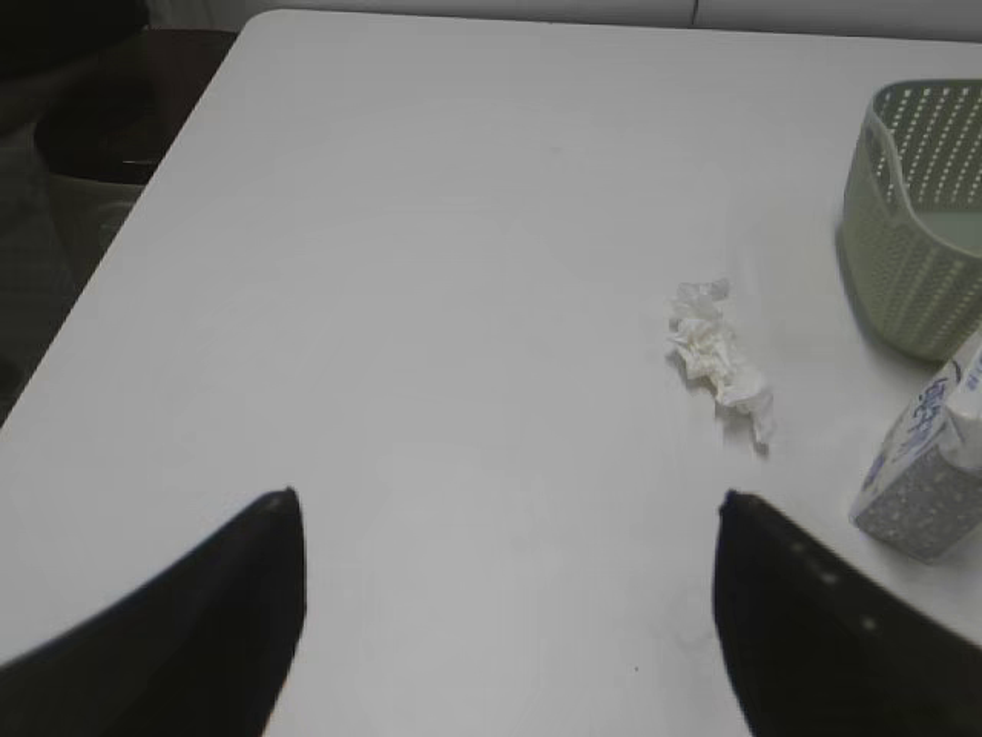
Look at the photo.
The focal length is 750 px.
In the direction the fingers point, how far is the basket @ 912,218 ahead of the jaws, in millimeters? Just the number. 261
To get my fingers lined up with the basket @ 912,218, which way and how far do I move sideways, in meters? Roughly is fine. right 0.20
